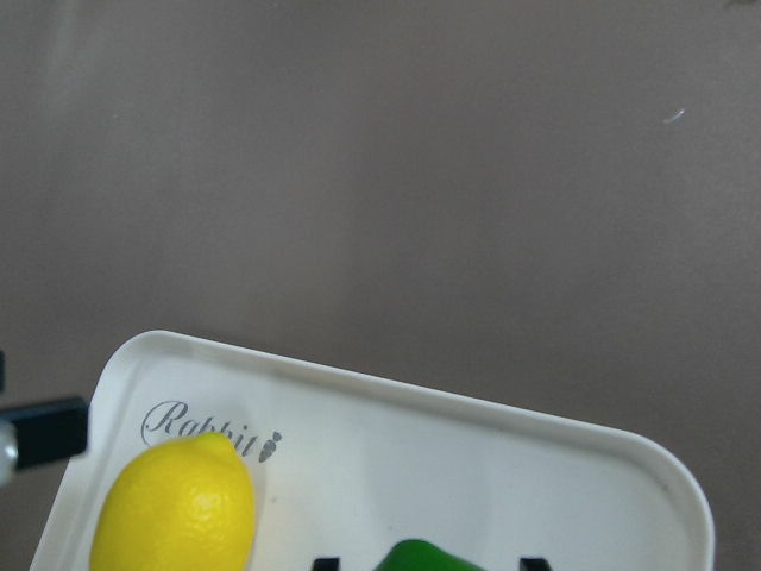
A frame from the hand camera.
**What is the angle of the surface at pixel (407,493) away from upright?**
89°

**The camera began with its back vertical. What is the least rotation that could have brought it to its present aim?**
64°

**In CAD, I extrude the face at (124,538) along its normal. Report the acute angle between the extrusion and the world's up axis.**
4°

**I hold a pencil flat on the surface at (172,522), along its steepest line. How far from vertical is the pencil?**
62°

